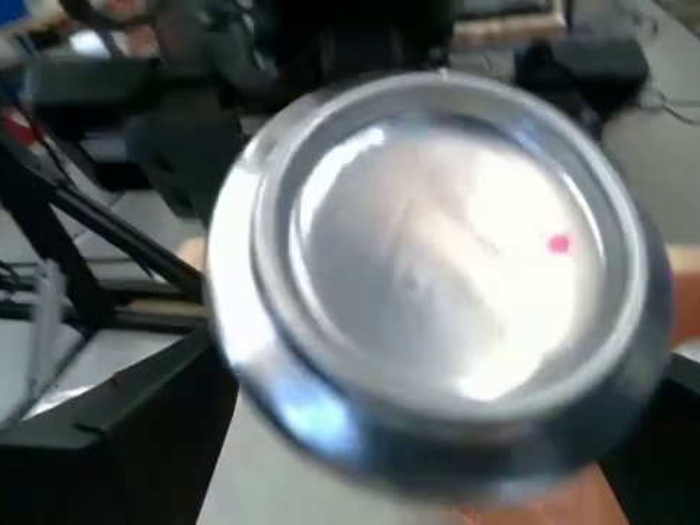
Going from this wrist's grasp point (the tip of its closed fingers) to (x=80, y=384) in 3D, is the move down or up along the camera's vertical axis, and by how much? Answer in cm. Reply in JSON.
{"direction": "down", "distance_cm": 11.7}

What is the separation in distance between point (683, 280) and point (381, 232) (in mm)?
358

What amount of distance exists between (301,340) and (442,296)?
0.067 feet

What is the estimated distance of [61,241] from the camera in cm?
52.9

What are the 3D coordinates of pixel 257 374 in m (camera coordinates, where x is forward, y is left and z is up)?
(0.064, 0.012, -0.015)

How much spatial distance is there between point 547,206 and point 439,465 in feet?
0.132

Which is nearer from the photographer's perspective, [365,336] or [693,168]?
[365,336]

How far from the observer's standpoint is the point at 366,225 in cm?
6.9

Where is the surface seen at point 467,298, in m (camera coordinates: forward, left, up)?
(0.066, -0.016, -0.005)

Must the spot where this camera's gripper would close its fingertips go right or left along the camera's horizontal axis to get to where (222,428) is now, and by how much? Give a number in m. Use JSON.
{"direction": "left", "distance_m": 0.037}

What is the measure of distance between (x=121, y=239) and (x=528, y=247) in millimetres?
519

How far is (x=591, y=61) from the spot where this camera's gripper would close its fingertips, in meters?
0.104

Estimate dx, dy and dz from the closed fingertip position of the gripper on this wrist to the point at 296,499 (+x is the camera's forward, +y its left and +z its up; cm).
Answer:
(27.6, 5.6, -17.5)

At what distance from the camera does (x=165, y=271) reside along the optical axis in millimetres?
523

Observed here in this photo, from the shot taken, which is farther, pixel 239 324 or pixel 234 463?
pixel 234 463

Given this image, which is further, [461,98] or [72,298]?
[72,298]

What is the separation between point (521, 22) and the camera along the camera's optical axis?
1.362 metres

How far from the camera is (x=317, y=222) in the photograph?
0.069 m

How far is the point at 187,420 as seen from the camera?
0.255 feet

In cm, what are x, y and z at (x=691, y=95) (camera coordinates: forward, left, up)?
(262.6, -194.0, 94.7)

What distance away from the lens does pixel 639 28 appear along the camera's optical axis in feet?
11.362

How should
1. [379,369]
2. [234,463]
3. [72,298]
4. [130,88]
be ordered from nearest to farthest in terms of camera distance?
1. [379,369]
2. [130,88]
3. [234,463]
4. [72,298]

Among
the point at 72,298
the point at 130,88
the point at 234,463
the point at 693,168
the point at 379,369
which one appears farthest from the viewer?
the point at 693,168

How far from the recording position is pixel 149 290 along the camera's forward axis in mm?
601

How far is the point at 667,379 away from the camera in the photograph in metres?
0.075

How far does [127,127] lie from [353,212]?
9.5cm

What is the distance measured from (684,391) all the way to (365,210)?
0.184 feet
